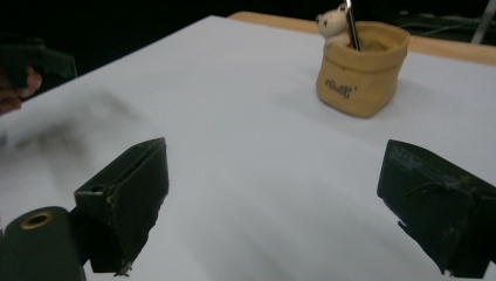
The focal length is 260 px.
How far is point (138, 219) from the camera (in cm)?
7.2
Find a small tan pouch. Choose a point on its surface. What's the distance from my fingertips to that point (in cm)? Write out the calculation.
Where the fingertips would meet: pixel (267, 155), depth ≈ 11.2 cm
Small tan pouch: pixel (357, 79), depth ≈ 24.9 cm
Forward = object depth - fingertip depth = 24.9 - 11.2 = 13.7 cm
Right of the fingertips ≈ 9.9 cm
Down from the fingertips ≈ -6.7 cm
Straight-line distance = √(forward² + right² + down²) = √(13.7² + 9.9² + (-6.7)²) = 18.2 cm
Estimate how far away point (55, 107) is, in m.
0.423
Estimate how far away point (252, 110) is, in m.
0.324
